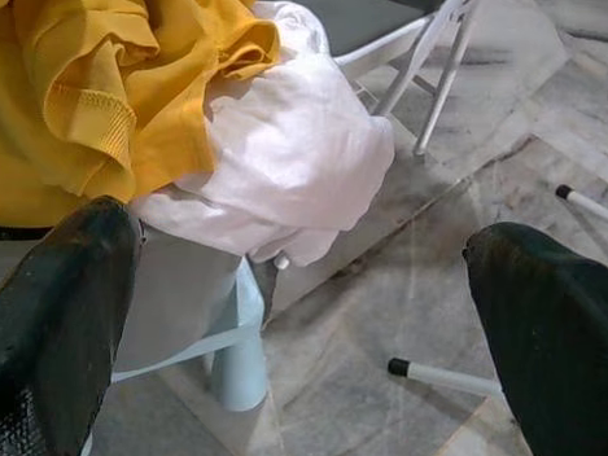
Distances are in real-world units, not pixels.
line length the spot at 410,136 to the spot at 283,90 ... 0.891 metres
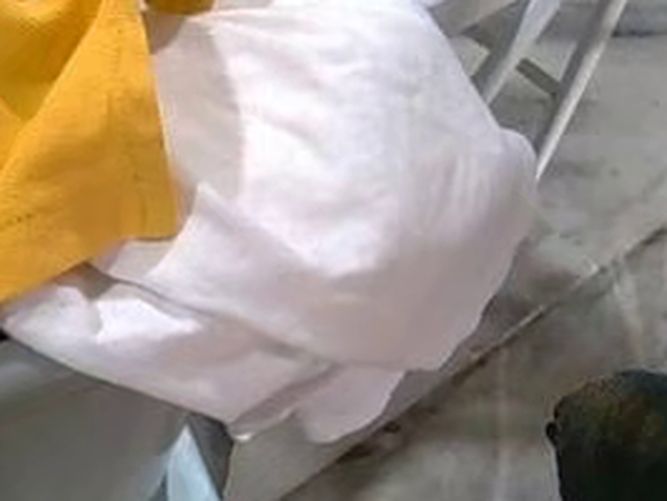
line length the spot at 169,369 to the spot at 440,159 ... 0.098 metres
